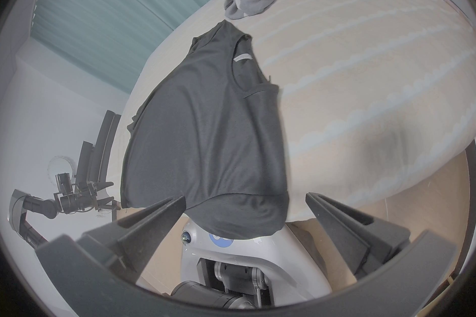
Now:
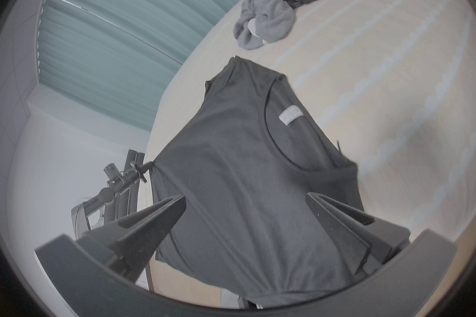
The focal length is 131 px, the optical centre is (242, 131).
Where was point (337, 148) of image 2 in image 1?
[268, 79]
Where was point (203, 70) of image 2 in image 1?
[192, 34]
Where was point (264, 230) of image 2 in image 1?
[207, 138]
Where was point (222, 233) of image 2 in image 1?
[177, 150]
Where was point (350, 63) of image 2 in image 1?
[297, 31]
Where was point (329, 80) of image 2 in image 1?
[278, 40]
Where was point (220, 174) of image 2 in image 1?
[186, 105]
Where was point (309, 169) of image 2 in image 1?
[246, 92]
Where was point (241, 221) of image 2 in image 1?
[193, 136]
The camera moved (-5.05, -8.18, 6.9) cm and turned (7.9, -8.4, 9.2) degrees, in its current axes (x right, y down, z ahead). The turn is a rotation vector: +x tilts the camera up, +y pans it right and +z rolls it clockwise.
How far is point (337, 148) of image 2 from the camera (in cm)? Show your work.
Same point in image 1: (268, 79)
Lens distortion: too large to triangulate
Estimated depth ≈ 13.0 cm
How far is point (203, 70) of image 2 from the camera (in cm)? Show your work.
Same point in image 1: (192, 34)
Lens distortion: too large to triangulate
Estimated depth ≈ 56.1 cm
